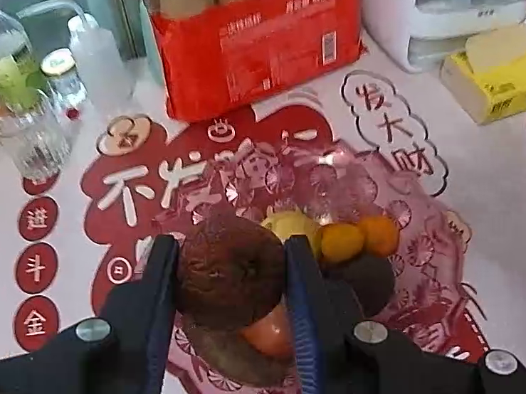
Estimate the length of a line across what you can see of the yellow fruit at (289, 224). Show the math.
Actual span: about 4.8 cm
Endpoints: (265, 217), (318, 234)
Apparent span = sqrt((318 - 265)^2 + (234 - 217)^2) = 56 px
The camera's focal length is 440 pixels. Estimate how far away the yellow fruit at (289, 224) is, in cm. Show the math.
Depth = focal length * actual span / apparent span = 440 * 4.8 / 56 = 37.7 cm
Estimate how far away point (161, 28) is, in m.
0.474
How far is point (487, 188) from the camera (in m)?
0.440
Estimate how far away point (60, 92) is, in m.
0.606
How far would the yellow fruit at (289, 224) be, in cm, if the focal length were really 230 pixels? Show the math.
Depth = focal length * actual span / apparent span = 230 * 4.8 / 56 = 19.7 cm
